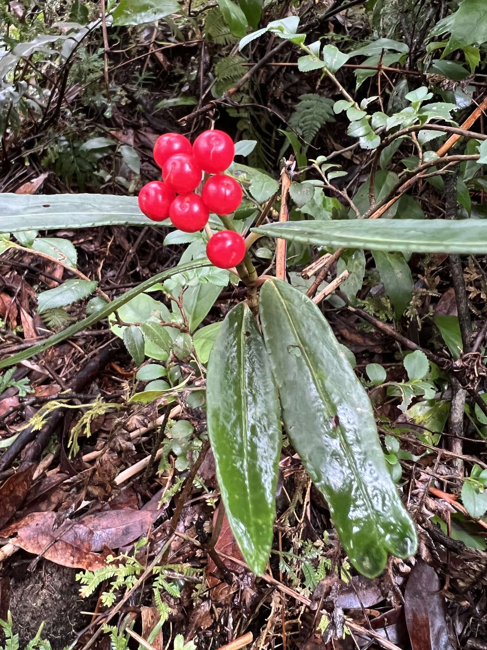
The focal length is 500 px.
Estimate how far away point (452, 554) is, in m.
0.161
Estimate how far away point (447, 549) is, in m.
0.161
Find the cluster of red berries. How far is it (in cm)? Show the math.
Location: (185, 184)
Endpoints: (174, 134), (226, 268)
Span in pixels = √((226 − 174)² + (268 − 134)²) = 144 px
Physical span ≈ 3.1 cm
Depth = focal length × physical span ÷ span in pixels = 500 × 3.1 ÷ 144 = 10.8 cm
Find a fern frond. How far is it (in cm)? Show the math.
Location: (311, 115)
Endpoints: (298, 132), (325, 97)
Span in pixels = √((325 − 298)² + (132 − 97)²) = 44 px
Physical span ≈ 2.3 cm
Depth = focal length × physical span ÷ span in pixels = 500 × 2.3 ÷ 44 = 26.1 cm
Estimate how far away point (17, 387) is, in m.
0.234
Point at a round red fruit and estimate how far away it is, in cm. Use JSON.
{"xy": [213, 151], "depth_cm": 10.6}
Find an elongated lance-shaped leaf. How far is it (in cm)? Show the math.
Location: (334, 428)
Endpoints: (272, 280), (384, 566)
Span in pixels = √((384 − 272)² + (566 − 280)²) = 307 px
Physical span ≈ 7.4 cm
Depth = focal length × physical span ÷ span in pixels = 500 × 7.4 ÷ 307 = 12.1 cm
